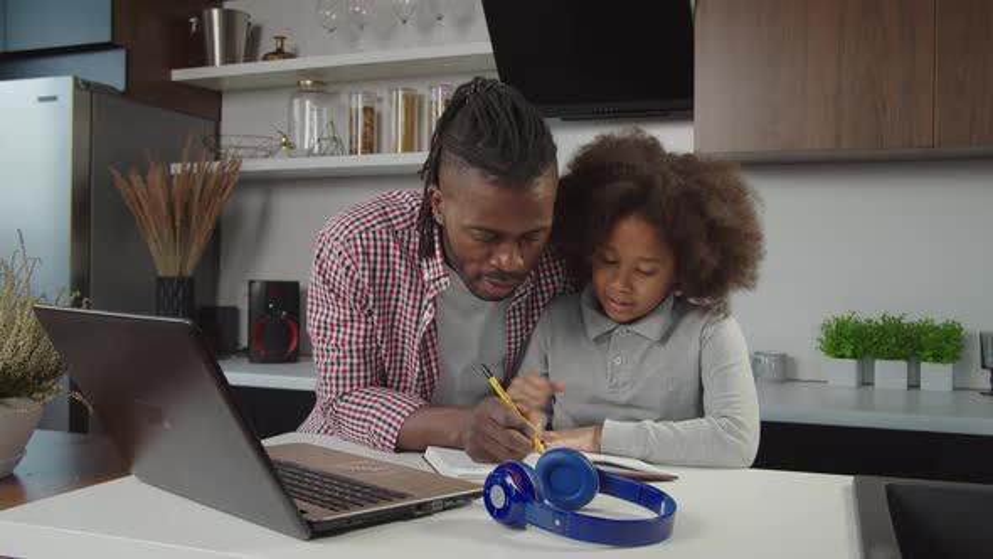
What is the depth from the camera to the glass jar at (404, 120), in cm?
294.7
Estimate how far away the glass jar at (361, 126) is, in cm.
303.1
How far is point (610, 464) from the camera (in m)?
1.061
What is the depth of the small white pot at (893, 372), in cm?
253.1
